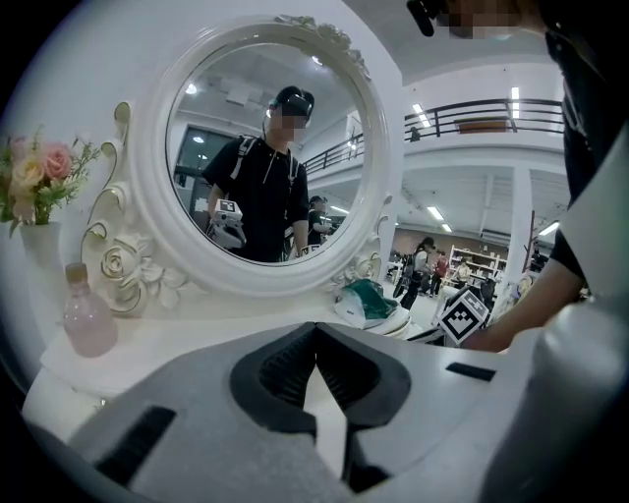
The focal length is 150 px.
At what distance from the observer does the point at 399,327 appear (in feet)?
1.043

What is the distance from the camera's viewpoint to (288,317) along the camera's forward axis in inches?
10.85

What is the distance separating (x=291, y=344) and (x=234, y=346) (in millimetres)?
32

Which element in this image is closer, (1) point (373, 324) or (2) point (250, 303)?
(2) point (250, 303)

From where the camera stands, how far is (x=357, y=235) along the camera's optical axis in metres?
0.351

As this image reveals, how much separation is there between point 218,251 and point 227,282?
0.050 metres

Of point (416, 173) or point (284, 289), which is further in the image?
point (416, 173)

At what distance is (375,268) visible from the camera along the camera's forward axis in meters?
0.434

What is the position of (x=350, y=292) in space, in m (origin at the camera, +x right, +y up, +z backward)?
(0.078, -0.093, -0.312)

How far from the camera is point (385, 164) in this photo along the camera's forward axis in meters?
0.366

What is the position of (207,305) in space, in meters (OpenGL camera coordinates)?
(-0.173, -0.090, -0.203)

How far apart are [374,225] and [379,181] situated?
127 millimetres

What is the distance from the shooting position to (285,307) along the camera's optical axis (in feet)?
0.927

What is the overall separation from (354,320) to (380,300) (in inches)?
2.96

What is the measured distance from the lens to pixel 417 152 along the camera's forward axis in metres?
1.897

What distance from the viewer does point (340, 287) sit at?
358mm

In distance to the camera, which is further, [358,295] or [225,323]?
[358,295]

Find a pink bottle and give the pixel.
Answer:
(88,319)
